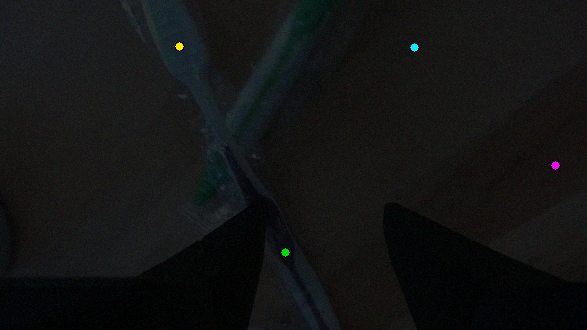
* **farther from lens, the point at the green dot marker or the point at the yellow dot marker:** The point at the green dot marker
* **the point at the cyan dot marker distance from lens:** 10 centimeters
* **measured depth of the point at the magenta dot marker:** 11 centimeters
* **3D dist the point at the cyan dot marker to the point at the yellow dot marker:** 8 centimeters
